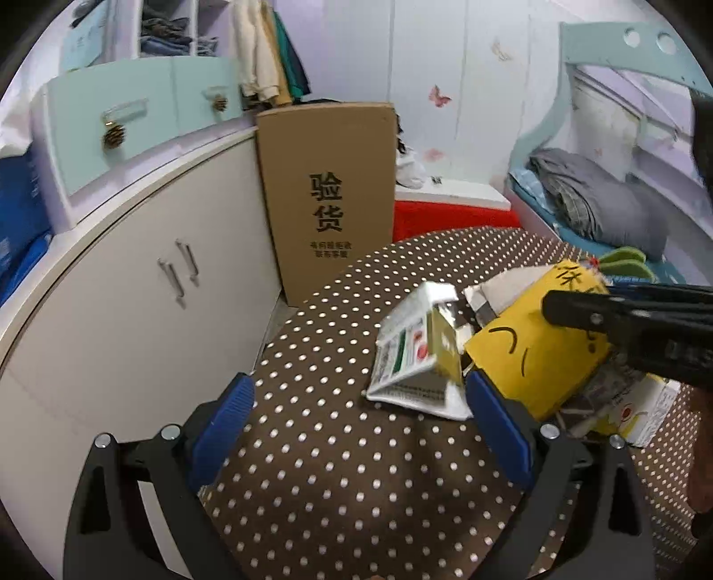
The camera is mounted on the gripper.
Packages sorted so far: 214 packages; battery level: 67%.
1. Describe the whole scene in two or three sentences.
A gripper with blue pads reaches over a table holding a white carton, a yellow package and other items. Behind the table are a tall brown cardboard box, pale cabinets and hanging clothes. A light blue bed frame with grey bedding stands on the right.
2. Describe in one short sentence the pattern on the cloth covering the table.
It has small white dots on a dark brown background.
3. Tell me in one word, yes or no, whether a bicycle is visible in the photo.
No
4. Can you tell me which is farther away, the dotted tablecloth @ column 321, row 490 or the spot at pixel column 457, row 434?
The spot at pixel column 457, row 434 is further away.
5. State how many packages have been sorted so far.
214 packages
